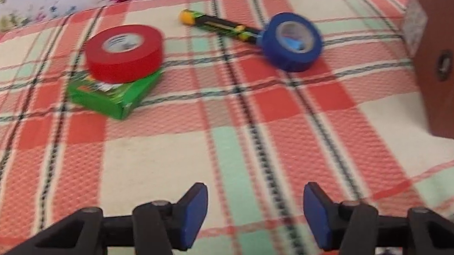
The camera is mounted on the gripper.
In the photo, is the small green box at pixel <114, 100> further right or further left than the blue tape roll at pixel <289, 41>?

left

Using the wrist camera's axes, express the position of the blue tape roll at pixel <289, 41> relative to the red tape roll at pixel <126, 52> as left/right, up/down and forward/back distances.

0.138 m right, 0.017 m up, 0.045 m forward

Suppose the fingers open to 0.042 m. Is the blue tape roll at pixel <289, 41> too wide to slip between them? Yes or no?

yes

On screen, must the blue tape roll at pixel <289, 41> move down or up to reach the small green box at pixel <114, 100>?

down

